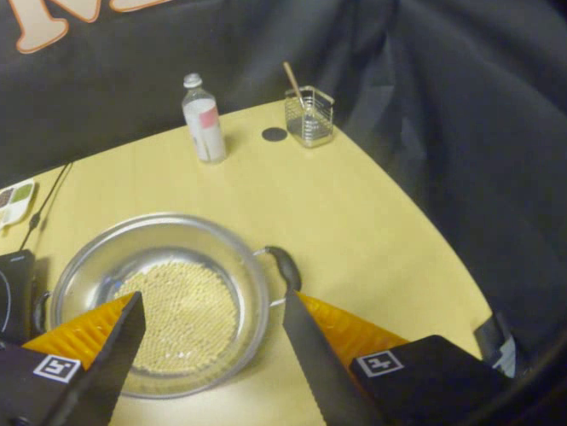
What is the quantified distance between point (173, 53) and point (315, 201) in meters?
0.44

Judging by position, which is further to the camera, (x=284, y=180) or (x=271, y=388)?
(x=284, y=180)

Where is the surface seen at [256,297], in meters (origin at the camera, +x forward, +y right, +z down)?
(0.288, -0.025, 0.104)

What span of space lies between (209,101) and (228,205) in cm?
20.4

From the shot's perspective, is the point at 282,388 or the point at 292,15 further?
the point at 292,15

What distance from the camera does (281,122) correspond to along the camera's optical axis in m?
0.60

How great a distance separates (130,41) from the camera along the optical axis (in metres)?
0.38

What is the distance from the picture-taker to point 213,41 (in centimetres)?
46.6

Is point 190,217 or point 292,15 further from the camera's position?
point 292,15

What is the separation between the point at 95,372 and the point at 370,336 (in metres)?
0.11

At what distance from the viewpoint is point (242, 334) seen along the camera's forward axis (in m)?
0.29

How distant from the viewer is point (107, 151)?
0.57 m

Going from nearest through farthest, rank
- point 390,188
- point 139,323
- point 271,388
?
point 139,323 → point 271,388 → point 390,188

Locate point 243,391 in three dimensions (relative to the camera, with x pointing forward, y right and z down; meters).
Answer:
(0.247, -0.027, 0.226)

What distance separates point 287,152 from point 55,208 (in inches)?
20.42

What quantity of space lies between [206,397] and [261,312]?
0.13m

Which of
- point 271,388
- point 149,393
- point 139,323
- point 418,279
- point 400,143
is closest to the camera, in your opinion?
point 139,323

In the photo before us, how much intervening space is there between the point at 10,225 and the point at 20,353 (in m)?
0.66

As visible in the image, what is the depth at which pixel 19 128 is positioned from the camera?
375 millimetres

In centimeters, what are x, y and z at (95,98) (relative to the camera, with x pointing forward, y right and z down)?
(44.3, -39.0, -27.9)

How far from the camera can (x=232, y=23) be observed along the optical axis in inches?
17.61

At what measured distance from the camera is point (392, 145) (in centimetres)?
85.5

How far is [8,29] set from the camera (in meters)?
0.19
